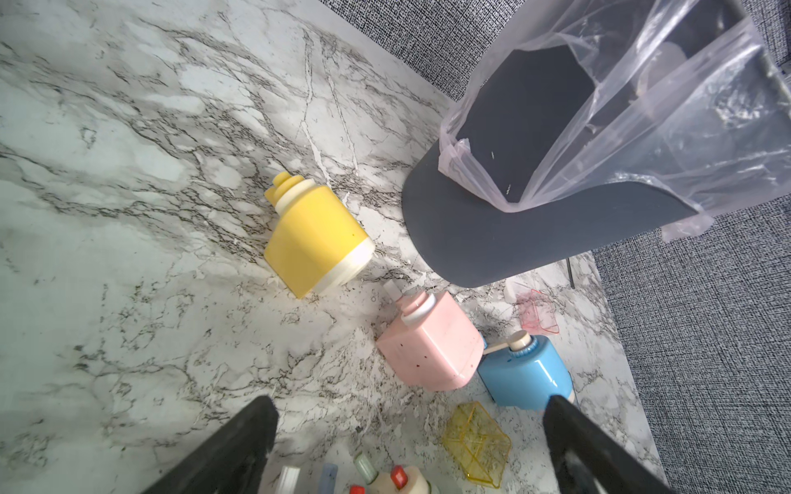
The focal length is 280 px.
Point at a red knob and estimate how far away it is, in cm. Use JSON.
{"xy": [399, 477], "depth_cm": 19.2}
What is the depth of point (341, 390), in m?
0.231
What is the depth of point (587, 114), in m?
0.171
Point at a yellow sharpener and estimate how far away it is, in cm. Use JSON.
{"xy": [319, 249], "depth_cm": 18.6}
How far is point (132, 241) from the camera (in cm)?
18.3
